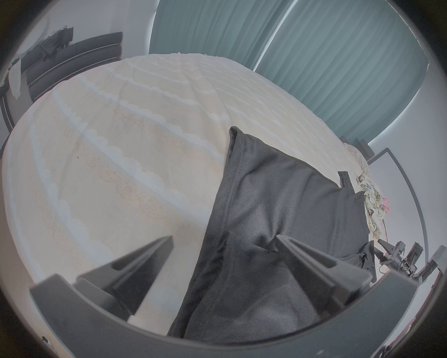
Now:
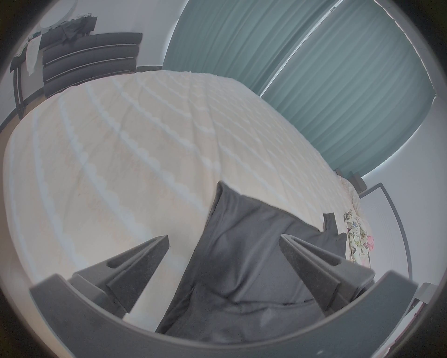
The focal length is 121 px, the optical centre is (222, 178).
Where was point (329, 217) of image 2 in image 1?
[344, 174]
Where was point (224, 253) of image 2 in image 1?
[252, 198]
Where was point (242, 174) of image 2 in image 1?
[252, 128]
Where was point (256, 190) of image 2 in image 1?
[270, 142]
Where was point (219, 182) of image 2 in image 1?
[232, 127]
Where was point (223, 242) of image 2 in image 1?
[248, 185]
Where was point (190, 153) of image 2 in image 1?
[195, 109]
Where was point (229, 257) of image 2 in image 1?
[258, 201]
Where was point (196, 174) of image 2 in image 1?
[205, 125]
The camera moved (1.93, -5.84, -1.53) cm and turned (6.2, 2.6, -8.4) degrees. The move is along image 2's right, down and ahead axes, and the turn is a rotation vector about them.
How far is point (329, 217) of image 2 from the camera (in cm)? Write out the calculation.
In image 1: (344, 174)
Lens distortion: too large to triangulate
Depth by eye ~ 33.4 cm
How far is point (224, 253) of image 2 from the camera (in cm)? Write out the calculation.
In image 1: (252, 198)
Lens distortion: too large to triangulate
Depth by eye ~ 14.1 cm
